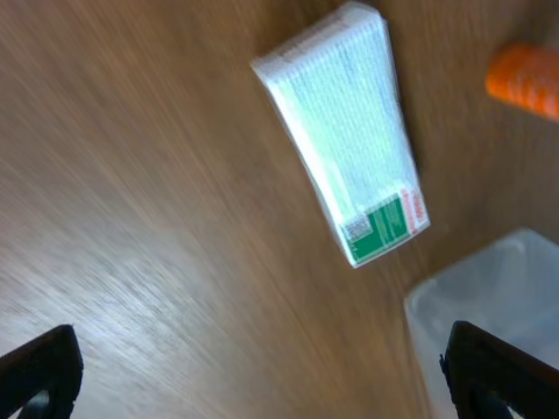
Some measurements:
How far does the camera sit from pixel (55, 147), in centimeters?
I'd estimate 15.8 centimeters.
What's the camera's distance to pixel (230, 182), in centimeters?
It's roughly 19.5 centimeters from the lens.
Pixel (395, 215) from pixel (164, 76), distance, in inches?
5.3 inches or so.
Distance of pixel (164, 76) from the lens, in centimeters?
15.8 centimeters.
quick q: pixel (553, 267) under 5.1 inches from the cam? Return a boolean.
False
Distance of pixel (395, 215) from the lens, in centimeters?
Pixel (395, 215) sits about 20.4 centimeters away.
